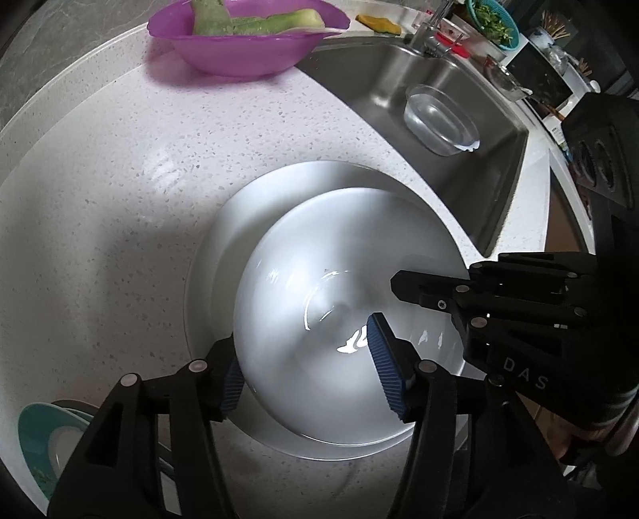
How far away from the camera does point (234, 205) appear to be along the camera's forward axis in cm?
12.1

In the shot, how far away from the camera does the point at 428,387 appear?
0.211ft

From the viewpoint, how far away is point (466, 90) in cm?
50.5

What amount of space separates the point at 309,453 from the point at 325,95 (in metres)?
0.279

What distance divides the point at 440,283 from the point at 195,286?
0.421ft

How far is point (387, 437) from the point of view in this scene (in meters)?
0.088

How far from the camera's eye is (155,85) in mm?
168

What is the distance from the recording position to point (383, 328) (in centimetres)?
10.2

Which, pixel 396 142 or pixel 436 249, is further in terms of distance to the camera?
pixel 396 142

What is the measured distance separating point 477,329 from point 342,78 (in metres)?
0.527

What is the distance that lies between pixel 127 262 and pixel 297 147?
0.144 metres

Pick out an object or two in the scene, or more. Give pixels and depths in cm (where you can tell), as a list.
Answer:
- purple basin (244, 44)
- teal dish (44, 443)
- white bowl (320, 288)
- larger white plate (216, 248): 11.6 cm

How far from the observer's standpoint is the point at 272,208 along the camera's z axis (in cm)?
12.7

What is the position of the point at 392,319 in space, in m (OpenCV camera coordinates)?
(0.048, 0.038, 0.139)

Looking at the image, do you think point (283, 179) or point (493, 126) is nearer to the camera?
point (283, 179)

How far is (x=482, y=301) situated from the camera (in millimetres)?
97

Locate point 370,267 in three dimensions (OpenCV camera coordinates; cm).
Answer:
(3.4, 0.7, 14.3)
